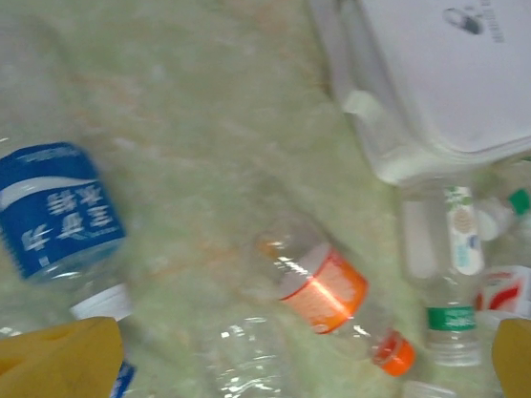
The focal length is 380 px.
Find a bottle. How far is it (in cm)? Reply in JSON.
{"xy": [315, 281], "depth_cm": 26.2}
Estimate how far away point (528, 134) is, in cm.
33.7
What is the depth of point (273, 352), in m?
0.295
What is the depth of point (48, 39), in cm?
29.0
